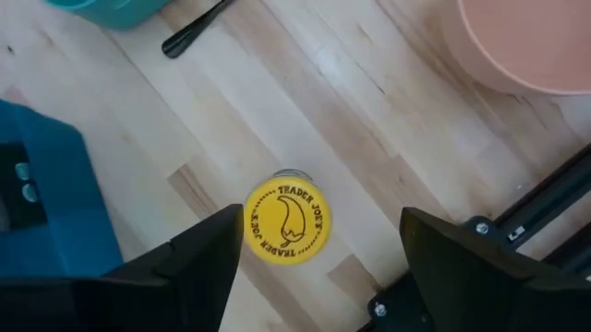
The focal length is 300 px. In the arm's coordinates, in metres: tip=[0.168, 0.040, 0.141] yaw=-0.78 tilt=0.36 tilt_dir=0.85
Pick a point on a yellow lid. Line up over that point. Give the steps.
Yellow lid: pixel (286, 210)
Spot straight below the gripper: (317, 202)
Offset right in the picture ≈ -0.016 m
Offset up in the picture ≈ -0.005 m
Picture right, in the arm's axes = (cos(yaw), sin(yaw)) = (cos(-0.78), sin(-0.78)) = (0.711, -0.703)
Picture up, in the arm's axes = (-sin(yaw), cos(yaw)) = (0.703, 0.711)
Move = offset right · picture right + offset up · picture up = -0.016 · (0.711, -0.703) + (-0.005) · (0.703, 0.711) = (-0.015, 0.008) m
Target = tip + move = (0.168, 0.040) + (-0.015, 0.008) = (0.153, 0.048) m
Distance to move = √((-0.015)² + 0.008²) = 0.017 m
Lined up before moving (within 0.02 m)? 0.017 < 0.02, so yes
